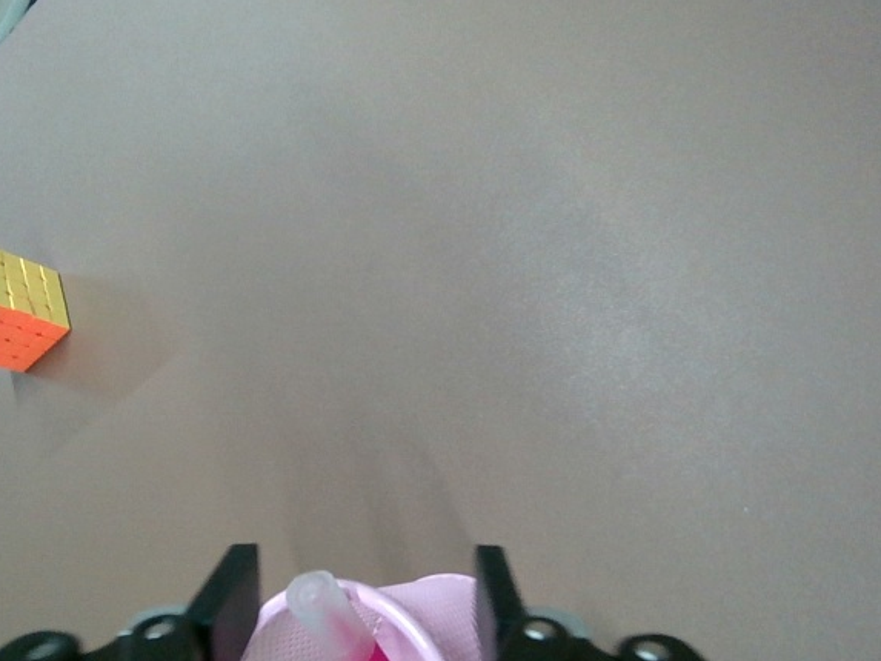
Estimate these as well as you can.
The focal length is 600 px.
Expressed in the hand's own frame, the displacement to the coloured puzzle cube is 0.260 metres to the left, 0.083 metres up and 0.240 metres forward.
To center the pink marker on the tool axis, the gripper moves 0.012 metres to the left and 0.008 metres up.
